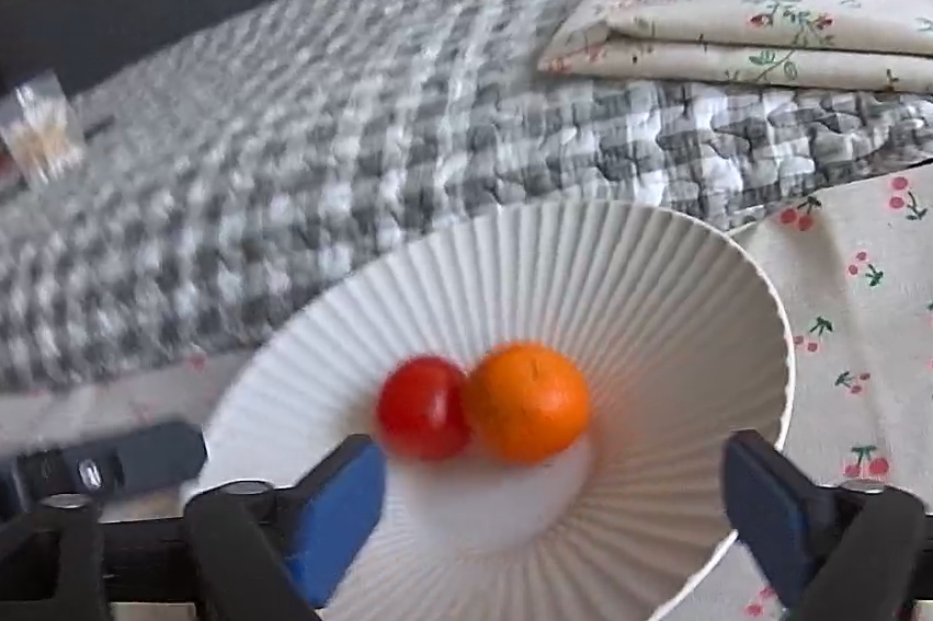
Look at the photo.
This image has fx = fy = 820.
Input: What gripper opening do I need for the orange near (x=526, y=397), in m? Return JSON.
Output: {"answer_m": 0.041}
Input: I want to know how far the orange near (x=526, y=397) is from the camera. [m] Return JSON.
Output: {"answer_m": 0.266}
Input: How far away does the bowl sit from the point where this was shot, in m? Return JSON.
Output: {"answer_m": 0.246}
